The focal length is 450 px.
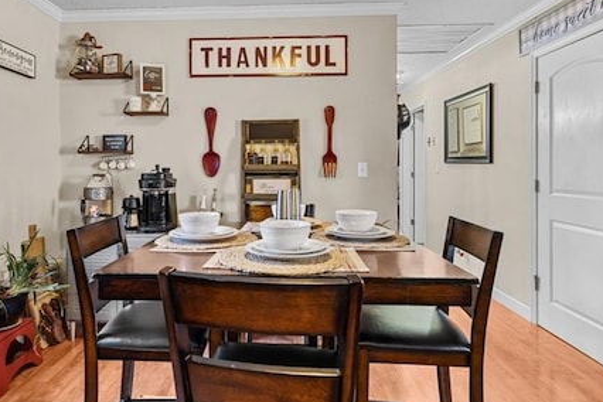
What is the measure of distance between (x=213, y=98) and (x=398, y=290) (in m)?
2.44

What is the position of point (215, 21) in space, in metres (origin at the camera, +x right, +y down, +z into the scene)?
(-0.63, -1.33, 3.23)

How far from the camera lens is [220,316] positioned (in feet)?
3.03

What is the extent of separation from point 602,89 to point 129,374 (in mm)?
2885

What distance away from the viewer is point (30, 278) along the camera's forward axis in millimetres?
2387

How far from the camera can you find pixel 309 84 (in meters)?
3.29

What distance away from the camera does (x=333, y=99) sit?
10.8ft

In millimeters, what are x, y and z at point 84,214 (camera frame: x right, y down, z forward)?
(-1556, 96, 3124)

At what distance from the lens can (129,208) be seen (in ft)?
9.90

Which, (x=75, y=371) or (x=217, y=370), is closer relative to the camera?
(x=217, y=370)

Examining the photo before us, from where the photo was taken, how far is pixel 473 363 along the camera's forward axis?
4.71 feet

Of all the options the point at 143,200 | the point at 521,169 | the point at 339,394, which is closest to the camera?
the point at 339,394

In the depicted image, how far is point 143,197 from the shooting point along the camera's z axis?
303 centimetres

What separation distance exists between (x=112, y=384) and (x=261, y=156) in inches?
67.9

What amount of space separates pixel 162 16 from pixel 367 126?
5.63 feet

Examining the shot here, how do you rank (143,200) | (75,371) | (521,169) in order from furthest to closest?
(521,169), (143,200), (75,371)

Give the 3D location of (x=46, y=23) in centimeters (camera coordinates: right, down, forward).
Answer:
(-181, -126, 297)

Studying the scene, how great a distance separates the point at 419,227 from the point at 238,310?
546cm

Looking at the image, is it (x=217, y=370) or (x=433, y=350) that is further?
(x=433, y=350)

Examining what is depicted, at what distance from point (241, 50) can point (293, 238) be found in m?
2.27

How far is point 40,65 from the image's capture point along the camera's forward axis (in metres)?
2.93

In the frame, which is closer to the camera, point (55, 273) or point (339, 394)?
point (339, 394)

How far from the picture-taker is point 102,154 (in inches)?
128
